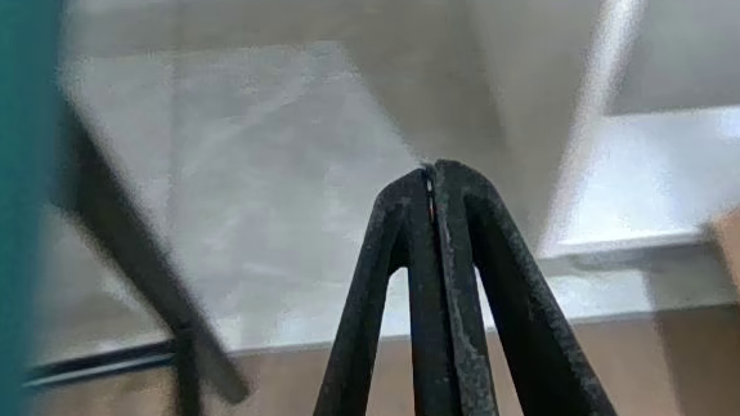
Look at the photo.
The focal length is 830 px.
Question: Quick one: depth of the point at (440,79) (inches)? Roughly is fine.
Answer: 42

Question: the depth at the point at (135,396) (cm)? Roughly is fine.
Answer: 80

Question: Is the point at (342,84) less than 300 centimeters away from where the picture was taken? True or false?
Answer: True

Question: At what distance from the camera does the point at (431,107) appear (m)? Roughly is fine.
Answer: 1.03

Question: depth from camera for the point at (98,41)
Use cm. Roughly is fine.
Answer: 114

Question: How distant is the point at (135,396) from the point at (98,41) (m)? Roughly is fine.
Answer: 0.55

